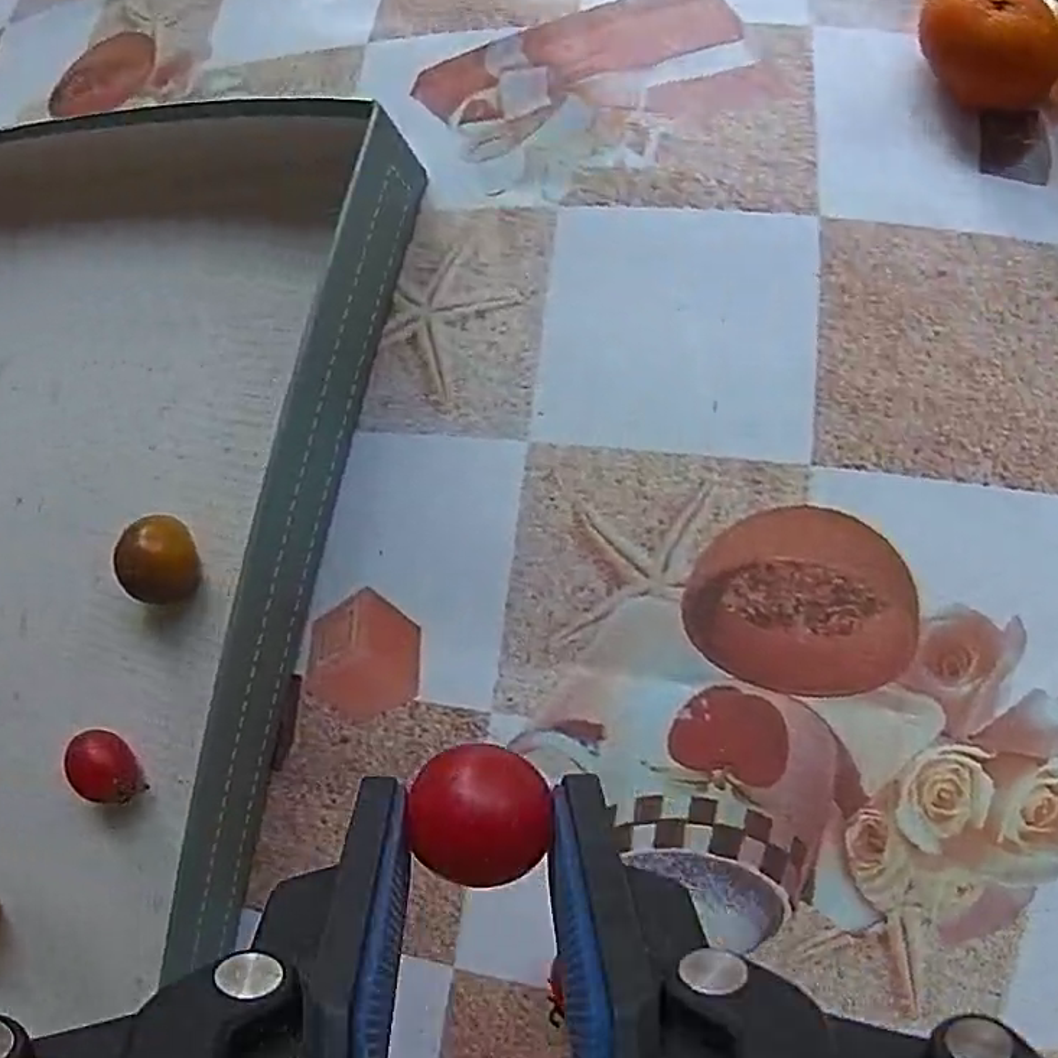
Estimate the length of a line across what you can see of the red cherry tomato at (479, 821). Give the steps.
Real size ≈ 2.0 cm
Opposite edges: (479, 742), (479, 886)
Size in pixels = 886 - 742 = 144 px
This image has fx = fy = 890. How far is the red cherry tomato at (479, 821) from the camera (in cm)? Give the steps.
Depth = focal length · real size / size in pixels = 890 · 2.0 / 144 = 12.4 cm
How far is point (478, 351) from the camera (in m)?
0.215
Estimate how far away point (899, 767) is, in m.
0.175
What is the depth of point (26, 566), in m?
0.249
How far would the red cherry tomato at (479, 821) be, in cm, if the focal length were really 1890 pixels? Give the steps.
Depth = focal length · real size / size in pixels = 1890 · 2.0 / 144 = 26.2 cm
